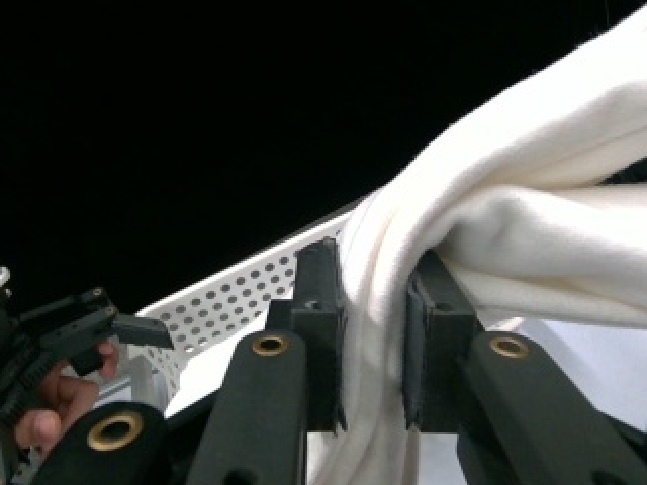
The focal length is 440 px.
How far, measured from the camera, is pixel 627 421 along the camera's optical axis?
0.292m

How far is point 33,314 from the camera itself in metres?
0.290

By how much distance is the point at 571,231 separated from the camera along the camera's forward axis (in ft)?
0.303

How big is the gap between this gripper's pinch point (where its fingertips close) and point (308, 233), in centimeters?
28.1

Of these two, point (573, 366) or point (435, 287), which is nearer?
point (435, 287)

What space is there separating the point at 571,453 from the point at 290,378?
0.035 meters

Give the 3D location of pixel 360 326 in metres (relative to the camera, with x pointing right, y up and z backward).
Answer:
(0.007, -0.016, -0.085)

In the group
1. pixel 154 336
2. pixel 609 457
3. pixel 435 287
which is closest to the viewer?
pixel 609 457

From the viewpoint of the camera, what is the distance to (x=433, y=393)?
76 mm

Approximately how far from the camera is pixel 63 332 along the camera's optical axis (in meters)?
0.288

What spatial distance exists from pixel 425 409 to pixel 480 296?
0.149 feet

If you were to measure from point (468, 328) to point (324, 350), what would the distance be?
0.080ft

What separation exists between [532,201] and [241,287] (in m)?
0.326

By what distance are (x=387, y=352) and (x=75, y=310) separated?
28.4cm

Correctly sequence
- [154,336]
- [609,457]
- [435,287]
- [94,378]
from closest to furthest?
[609,457] → [435,287] → [154,336] → [94,378]

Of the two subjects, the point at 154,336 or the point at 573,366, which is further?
the point at 573,366

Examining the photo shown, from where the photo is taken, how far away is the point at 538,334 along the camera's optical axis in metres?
0.350

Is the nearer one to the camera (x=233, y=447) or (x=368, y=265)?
(x=233, y=447)

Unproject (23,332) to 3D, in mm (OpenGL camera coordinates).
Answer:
(-195, -58, -282)

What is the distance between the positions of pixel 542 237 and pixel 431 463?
0.851ft

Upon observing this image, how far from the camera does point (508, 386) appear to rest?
60mm

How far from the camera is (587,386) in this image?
314 mm

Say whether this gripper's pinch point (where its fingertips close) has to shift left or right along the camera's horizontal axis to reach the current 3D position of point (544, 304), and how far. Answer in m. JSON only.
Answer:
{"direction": "right", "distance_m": 0.047}

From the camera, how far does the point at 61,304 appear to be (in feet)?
0.979

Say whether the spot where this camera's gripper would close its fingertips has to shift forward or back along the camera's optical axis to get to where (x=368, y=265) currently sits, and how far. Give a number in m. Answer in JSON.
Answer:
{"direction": "back", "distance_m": 0.026}

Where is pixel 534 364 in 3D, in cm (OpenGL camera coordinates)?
(3.1, -1.8, -6.5)

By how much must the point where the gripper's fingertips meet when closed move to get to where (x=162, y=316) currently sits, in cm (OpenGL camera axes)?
(-14.5, -5.7, -26.2)
